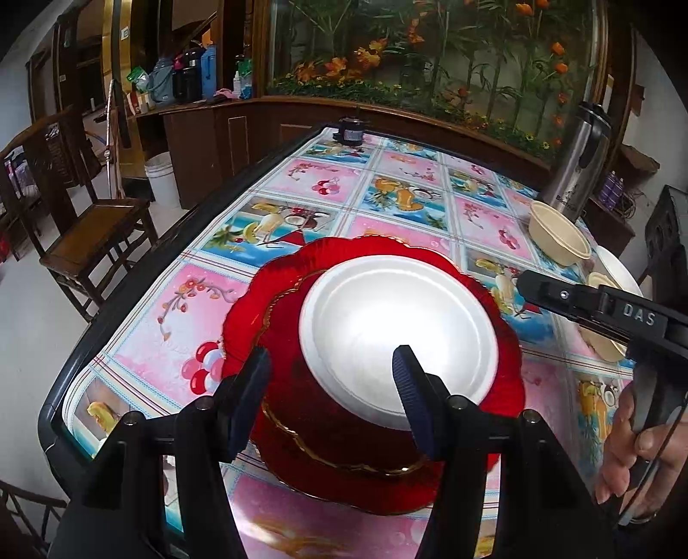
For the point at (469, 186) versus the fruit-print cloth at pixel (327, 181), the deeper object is the point at (469, 186).
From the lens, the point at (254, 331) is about 6.7 inches away.
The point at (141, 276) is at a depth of 9.1 inches.
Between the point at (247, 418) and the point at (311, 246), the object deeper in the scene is the point at (311, 246).
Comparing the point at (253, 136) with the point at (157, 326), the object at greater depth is the point at (253, 136).
